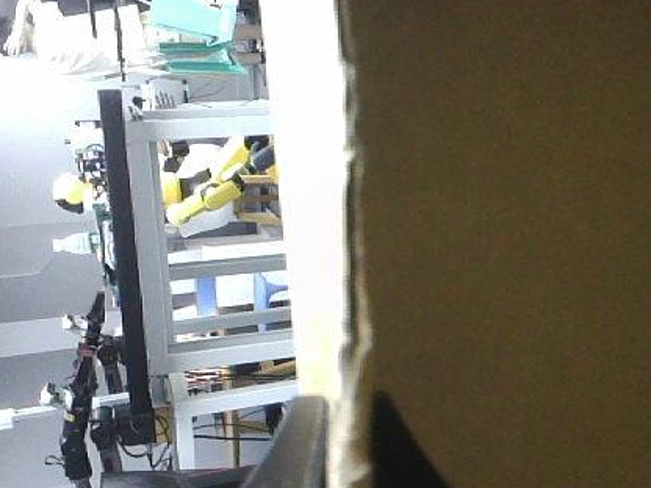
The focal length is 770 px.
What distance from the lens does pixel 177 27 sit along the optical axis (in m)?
3.26

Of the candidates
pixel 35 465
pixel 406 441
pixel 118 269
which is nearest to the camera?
pixel 406 441

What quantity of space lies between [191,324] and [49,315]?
3746mm

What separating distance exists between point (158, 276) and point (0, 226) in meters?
4.03

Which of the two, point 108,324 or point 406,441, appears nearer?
point 406,441

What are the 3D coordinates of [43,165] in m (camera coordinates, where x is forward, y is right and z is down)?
(5.437, -1.962, -0.550)

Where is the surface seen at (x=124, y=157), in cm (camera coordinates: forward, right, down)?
(177.9, -45.9, -19.9)

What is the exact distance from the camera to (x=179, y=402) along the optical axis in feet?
6.50

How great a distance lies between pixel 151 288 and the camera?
1.90 metres

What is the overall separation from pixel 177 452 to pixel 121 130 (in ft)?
2.75

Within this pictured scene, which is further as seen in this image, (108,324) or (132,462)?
(108,324)

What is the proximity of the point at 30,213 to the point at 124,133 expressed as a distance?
4062 millimetres

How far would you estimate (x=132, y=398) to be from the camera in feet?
6.29

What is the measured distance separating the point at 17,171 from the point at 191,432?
155.51 inches

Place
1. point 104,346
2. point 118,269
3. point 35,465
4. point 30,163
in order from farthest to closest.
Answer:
point 30,163, point 35,465, point 104,346, point 118,269

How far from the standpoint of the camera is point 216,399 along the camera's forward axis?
2012mm

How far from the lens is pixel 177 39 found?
3432mm

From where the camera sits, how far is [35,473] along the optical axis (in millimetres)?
4439

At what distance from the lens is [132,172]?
5.997 ft

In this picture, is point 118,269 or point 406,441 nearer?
point 406,441

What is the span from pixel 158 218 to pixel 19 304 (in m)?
4.21

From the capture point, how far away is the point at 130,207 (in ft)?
5.96

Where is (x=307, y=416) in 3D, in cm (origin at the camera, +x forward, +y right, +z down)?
(10.6, -0.2, 2.4)
